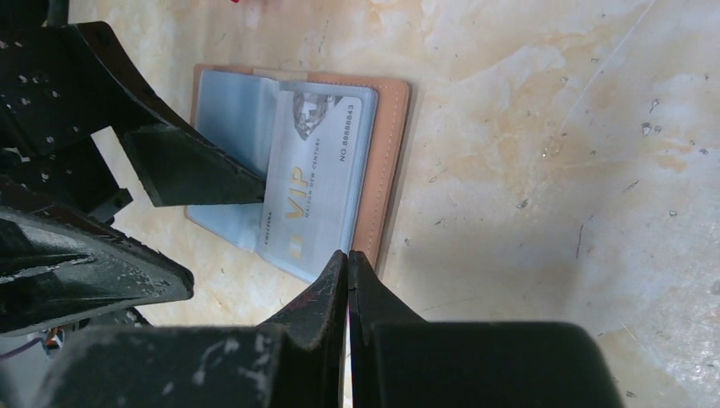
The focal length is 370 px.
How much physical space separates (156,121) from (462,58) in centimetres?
15.0

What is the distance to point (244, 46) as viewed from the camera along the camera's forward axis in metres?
0.217

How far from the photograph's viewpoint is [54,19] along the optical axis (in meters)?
0.372

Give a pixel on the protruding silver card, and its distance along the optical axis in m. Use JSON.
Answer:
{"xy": [314, 178], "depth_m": 0.174}

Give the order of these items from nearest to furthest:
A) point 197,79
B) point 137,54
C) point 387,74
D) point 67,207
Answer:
point 67,207 < point 387,74 < point 197,79 < point 137,54

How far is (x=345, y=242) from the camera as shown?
0.168 metres

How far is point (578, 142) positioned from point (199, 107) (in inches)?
7.99

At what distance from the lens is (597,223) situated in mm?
120

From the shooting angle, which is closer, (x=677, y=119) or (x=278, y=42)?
(x=677, y=119)

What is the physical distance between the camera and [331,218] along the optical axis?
17.0 cm

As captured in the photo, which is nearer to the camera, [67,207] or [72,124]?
[67,207]

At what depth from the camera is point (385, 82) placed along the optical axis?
157mm

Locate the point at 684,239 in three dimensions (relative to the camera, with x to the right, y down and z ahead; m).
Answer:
(0.096, 0.010, 0.107)

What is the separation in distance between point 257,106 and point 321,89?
47 mm

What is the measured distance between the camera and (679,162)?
0.107 metres

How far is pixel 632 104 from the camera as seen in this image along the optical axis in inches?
4.44

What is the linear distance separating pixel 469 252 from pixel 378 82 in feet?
0.266

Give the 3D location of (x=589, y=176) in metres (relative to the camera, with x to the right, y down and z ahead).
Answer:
(0.076, -0.010, 0.120)
